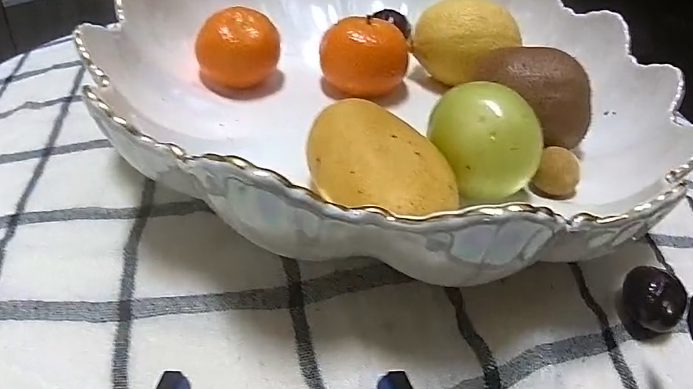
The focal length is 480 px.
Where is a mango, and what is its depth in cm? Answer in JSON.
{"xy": [379, 160], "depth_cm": 15.2}
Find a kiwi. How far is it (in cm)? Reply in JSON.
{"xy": [543, 94], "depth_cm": 17.9}
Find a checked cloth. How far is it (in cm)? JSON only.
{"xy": [16, 340], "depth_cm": 15.6}
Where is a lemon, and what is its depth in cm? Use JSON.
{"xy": [465, 35], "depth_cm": 21.4}
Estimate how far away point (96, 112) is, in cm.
13.5
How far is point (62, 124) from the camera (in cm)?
24.7
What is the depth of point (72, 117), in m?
0.251
